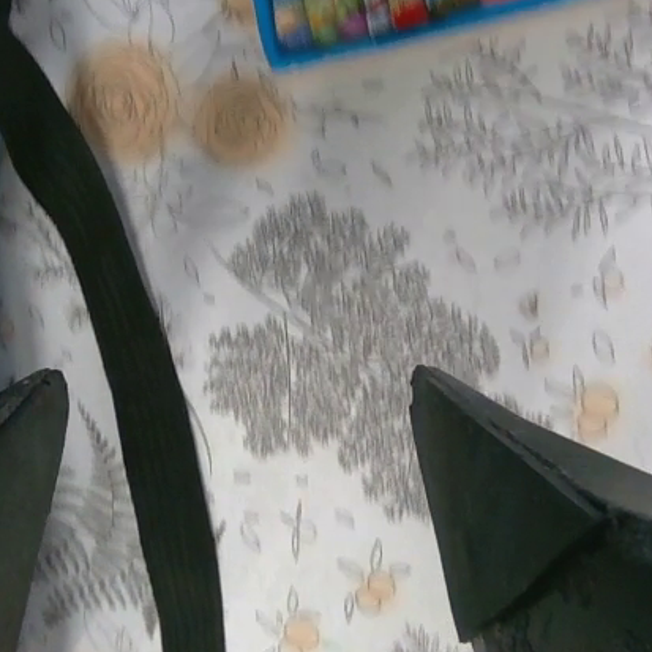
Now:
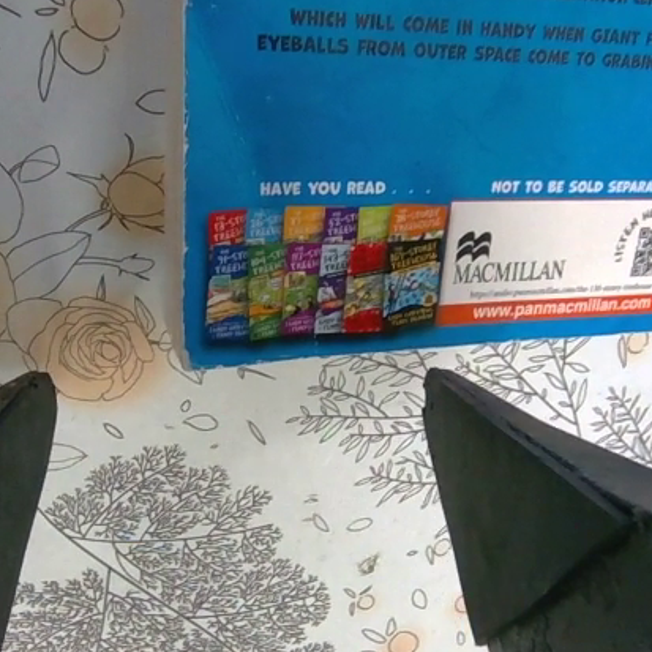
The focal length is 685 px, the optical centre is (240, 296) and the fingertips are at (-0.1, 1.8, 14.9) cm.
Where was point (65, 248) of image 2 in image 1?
[204, 42]
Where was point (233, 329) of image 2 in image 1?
[299, 39]
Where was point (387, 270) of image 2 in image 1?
out of view
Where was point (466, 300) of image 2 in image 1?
out of view
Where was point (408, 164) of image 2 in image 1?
out of view
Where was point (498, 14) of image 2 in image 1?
out of view
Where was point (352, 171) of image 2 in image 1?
out of view
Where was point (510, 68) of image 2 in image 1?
out of view
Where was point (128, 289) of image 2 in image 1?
[252, 64]
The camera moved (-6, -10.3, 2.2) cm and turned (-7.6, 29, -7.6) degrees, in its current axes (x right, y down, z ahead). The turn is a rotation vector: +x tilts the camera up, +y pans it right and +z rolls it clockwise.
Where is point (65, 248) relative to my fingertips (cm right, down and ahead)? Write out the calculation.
In image 1: (204, 42)
Lens distortion: small
With the camera's turn undone = (204, 42) rotated by (7.6, -29, 7.6) degrees = (-151, -153)
Parallax in y = -153 - 248 = -401 px
Pixels from centre = -153 - 296 = -449 px
Depth = (focal length * move down - pixels from centre * move ahead) / parallax = (685 * (-10.3) - (-449) * 2.2) / (-401) = (-7055.5 - (-987.8)) / (-401) = -6067.7 / (-401) = 15.1 cm
Right of the camera = (x - centre x) * depth / focal length = (65 - 240) * 15.1 / 685 = -3.9 cm
Down from the camera = (y - centre y) * depth / focal length = (248 - 296) * 15.1 / 685 = -1.1 cm
From the fingertips = (right, down, depth) - fingertips = (-3.9, -1.1, 15.1) - (-0.1, 1.8, 14.9) = (-3.8, -2.9, 0.2) cm
Between the fingers? no
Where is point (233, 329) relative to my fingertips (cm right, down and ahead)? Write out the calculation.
In image 1: (299, 39)
Lens distortion: small
With the camera's turn undone = (299, 39) rotated by (7.6, -29, 7.6) degrees = (-26, -112)
Parallax in y = -112 - 329 = -441 px
Pixels from centre = -112 - 296 = -408 px
Depth = (focal length * move down - pixels from centre * move ahead) / parallax = (685 * (-10.3) - (-408) * 2.2) / (-441) = (-7055.5 - (-897.6)) / (-441) = -6157.9 / (-441) = 14.0 cm
Right of the camera = (x - centre x) * depth / focal length = (233 - 240) * 14.0 / 685 = -0.1 cm
Down from the camera = (y - centre y) * depth / focal length = (329 - 296) * 14.0 / 685 = 0.7 cm
From the fingertips = (right, down, depth) - fingertips = (-0.1, 0.7, 14.0) - (-0.1, 1.8, 14.9) = (0.0, -1.1, -0.9) cm
Between the fingers? maybe
